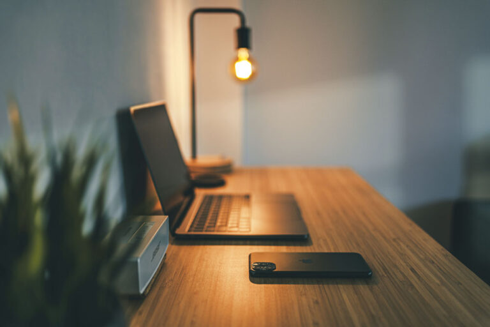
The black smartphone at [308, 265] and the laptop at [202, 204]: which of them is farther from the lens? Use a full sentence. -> Between the laptop at [202, 204] and the black smartphone at [308, 265], the one that lies farther from the camera is the laptop.
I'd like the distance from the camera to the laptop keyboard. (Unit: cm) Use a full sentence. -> In camera coordinates, the laptop keyboard has a depth of 93.9 centimetres.
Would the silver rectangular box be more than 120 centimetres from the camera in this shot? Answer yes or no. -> No
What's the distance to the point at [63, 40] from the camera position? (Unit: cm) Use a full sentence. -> The point at [63, 40] is at a depth of 71.6 centimetres.
